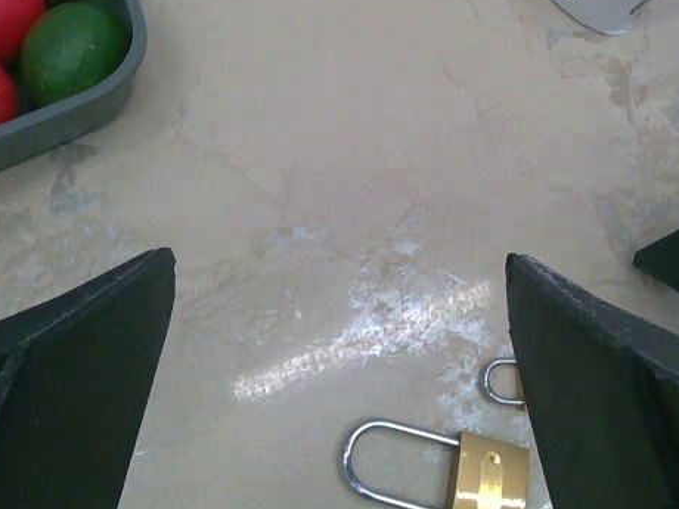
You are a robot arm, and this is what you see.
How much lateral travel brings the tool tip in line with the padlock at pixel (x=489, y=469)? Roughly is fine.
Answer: 8 cm right, more or less.
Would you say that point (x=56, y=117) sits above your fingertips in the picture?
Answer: Yes.
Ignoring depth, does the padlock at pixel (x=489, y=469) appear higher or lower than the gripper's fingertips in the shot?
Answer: The padlock at pixel (x=489, y=469) is lower in the shot.
